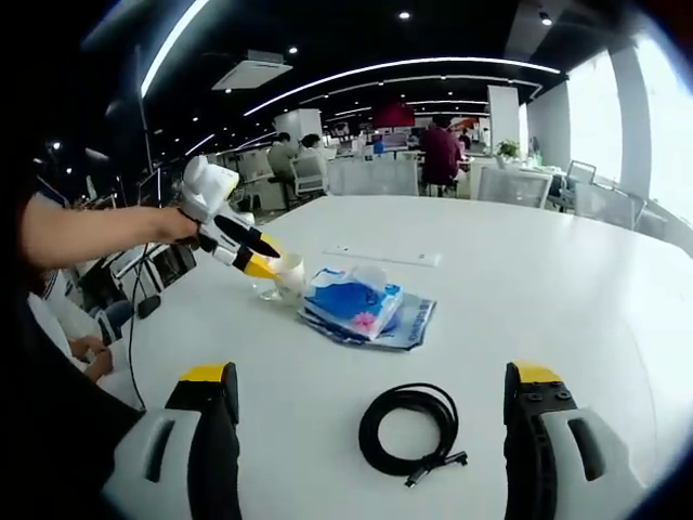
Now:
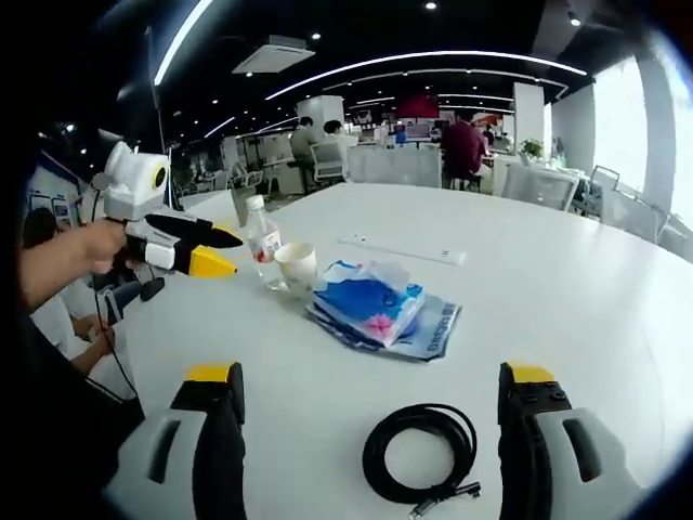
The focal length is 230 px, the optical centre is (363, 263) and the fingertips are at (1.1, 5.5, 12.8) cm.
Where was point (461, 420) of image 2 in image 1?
[442, 397]
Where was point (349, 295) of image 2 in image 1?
[335, 298]
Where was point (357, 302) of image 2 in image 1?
[343, 304]
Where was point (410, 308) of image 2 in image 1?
[390, 305]
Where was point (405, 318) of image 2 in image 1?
[386, 314]
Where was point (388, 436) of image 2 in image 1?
[379, 416]
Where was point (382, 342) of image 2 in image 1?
[367, 336]
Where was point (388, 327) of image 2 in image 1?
[371, 323]
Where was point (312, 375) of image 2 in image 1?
[307, 370]
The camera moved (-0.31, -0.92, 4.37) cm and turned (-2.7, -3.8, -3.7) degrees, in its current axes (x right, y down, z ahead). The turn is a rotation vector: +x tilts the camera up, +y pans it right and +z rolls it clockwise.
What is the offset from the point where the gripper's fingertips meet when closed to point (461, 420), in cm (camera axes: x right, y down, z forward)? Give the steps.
Match in image 1: (442, 397)
Lens distortion: too large to triangulate
Depth by eye: about 18.4 cm
Right of the camera: about 10.4 cm
Down from the camera: about 16.6 cm
From the fingertips = (right, down, depth) - fingertips = (10.4, 16.6, 18.4) - (1.1, 5.5, 12.8) = (9.3, 11.1, 5.6) cm
Between the fingers? no
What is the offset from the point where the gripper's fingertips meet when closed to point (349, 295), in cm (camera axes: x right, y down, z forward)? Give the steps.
Match in image 1: (335, 298)
Lens distortion: too large to triangulate
Depth by eye: about 30.9 cm
Right of the camera = (x - centre x) * depth / focal length = (349 - 363) * 30.9 / 230 = -1.9 cm
Down from the camera = (y - centre y) * depth / focal length = (295 - 263) * 30.9 / 230 = 4.3 cm
From the fingertips = (right, down, depth) - fingertips = (-1.9, 4.3, 30.9) - (1.1, 5.5, 12.8) = (-3.0, -1.2, 18.1) cm
Between the fingers? no
